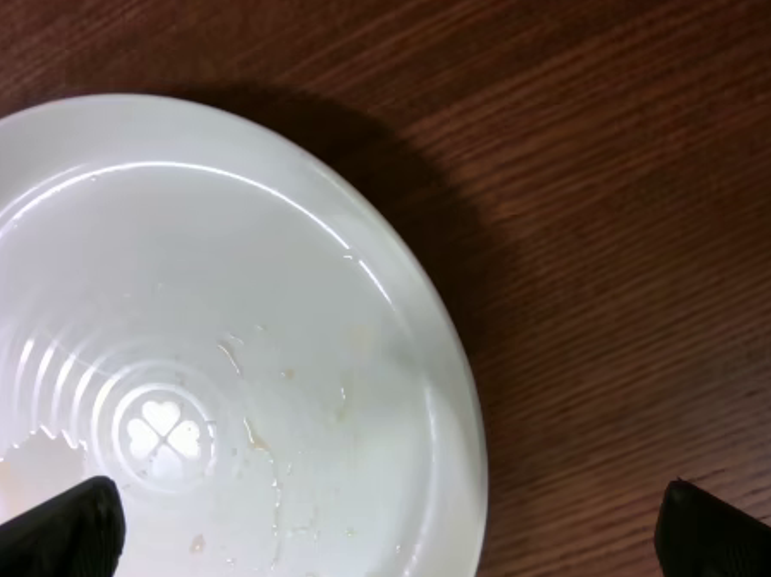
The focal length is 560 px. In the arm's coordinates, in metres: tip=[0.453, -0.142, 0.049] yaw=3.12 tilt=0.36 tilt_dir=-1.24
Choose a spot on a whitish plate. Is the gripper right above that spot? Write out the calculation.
Whitish plate: pixel (145, 313)
Spot straight below the gripper: (417, 412)
Gap right in the picture: about -0.075 m
Gap up in the picture: about 0.026 m
Picture right, in the arm's axes = (cos(yaw), sin(yaw)) = (cos(3.12), sin(3.12)) = (-1.000, 0.022)
Picture up, in the arm's axes = (-sin(yaw), cos(yaw)) = (-0.022, -1.000)
Move = gap right * picture right + gap up * picture up = -0.075 * (-1.000, 0.022) + 0.026 * (-0.022, -1.000) = (0.074, -0.028) m
Target = tip + move = (0.453, -0.142) + (0.074, -0.028) = (0.527, -0.170) m
Length of the move = sqrt(0.074^2 + (-0.028)^2) = 0.079 m
Lined up (within 0.02 m)? 0.079 >= 0.02, so no
